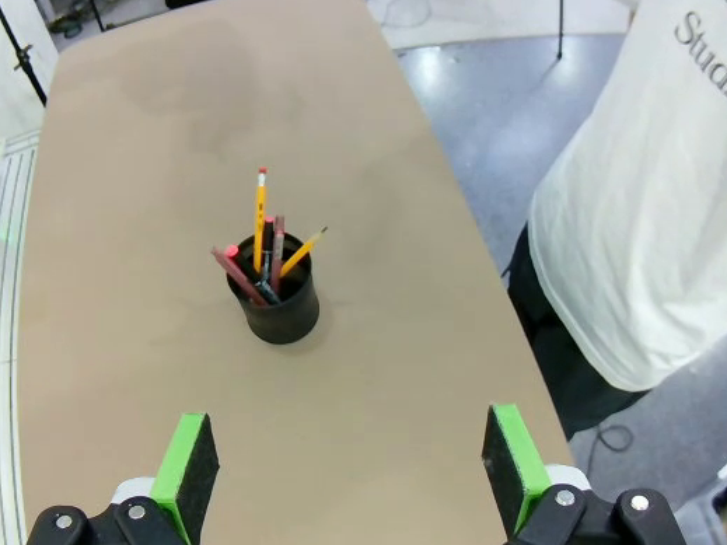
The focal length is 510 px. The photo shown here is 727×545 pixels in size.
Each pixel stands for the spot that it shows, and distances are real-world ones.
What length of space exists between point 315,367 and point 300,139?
1.070 ft

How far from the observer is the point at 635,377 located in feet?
2.00

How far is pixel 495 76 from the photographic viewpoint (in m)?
2.15

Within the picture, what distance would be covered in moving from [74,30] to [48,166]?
2.38m

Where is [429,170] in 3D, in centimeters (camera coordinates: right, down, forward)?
(8.7, -13.4, 65.8)

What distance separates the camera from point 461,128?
1.98 meters

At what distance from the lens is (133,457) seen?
1.568ft

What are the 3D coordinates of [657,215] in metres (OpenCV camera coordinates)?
(0.306, -0.060, 0.467)

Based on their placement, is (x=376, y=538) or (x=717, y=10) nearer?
(x=717, y=10)

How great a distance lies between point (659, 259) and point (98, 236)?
0.68m

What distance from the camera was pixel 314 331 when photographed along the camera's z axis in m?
0.55

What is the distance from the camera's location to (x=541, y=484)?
98 millimetres

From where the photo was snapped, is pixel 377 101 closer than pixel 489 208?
Yes

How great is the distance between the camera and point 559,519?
86mm

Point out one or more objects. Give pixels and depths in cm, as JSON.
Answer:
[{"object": "red-ended pen", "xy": [268, 240], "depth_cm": 49.2}, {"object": "pen holder", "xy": [279, 308], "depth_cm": 47.3}]

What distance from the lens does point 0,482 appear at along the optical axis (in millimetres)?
567

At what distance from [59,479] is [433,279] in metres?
0.49

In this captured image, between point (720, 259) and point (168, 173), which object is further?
point (168, 173)
